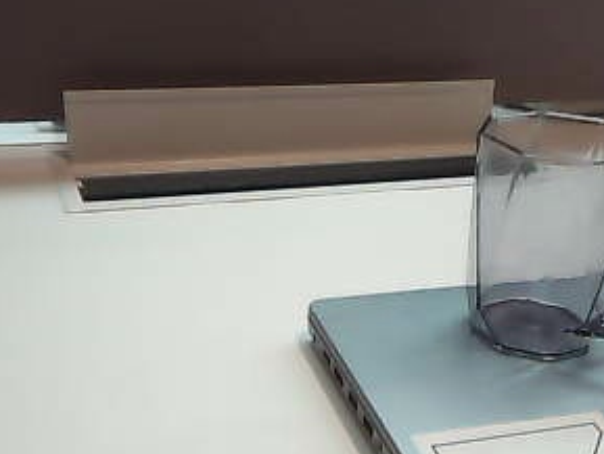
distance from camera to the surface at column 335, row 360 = 46 centimetres
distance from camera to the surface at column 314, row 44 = 83 centimetres
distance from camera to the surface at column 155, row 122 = 77 centimetres
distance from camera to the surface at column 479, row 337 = 48 centimetres
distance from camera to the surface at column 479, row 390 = 43 centimetres
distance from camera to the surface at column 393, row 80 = 86 centimetres
